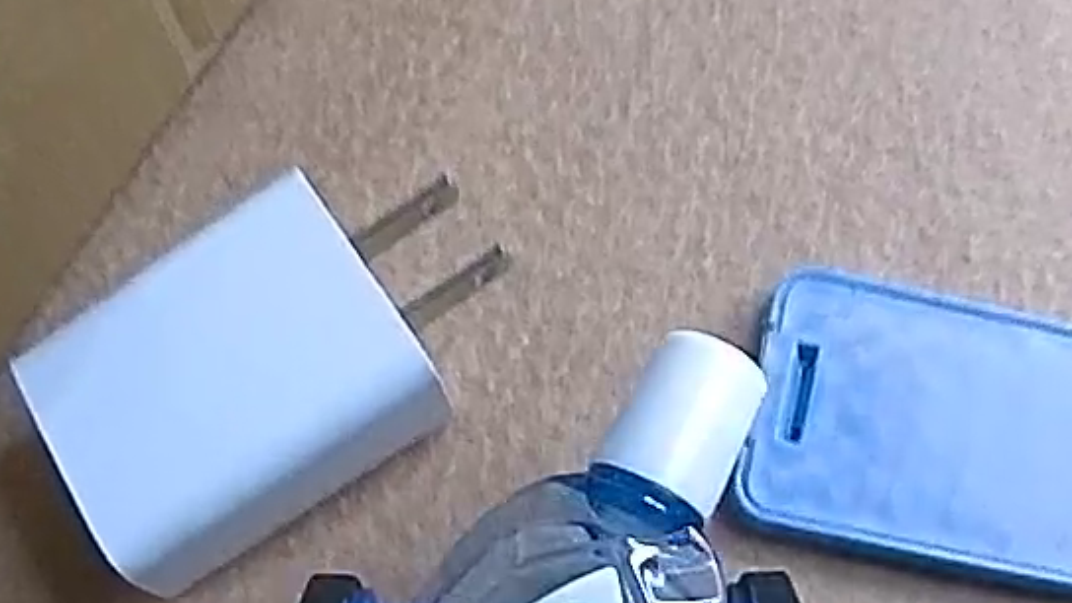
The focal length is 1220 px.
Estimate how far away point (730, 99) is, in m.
0.180
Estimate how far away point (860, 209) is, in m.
0.171
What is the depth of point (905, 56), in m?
0.181
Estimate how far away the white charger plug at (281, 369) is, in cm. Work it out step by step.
Real size ~ 3.7 cm
Opposite edges: (195, 234), (353, 482)
Size in pixels = sqrt((353 - 195)**2 + (482 - 234)**2) = 294 px
Distance = focal length * real size / size in pixels = 1220 * 3.7 / 294 = 15.4 cm
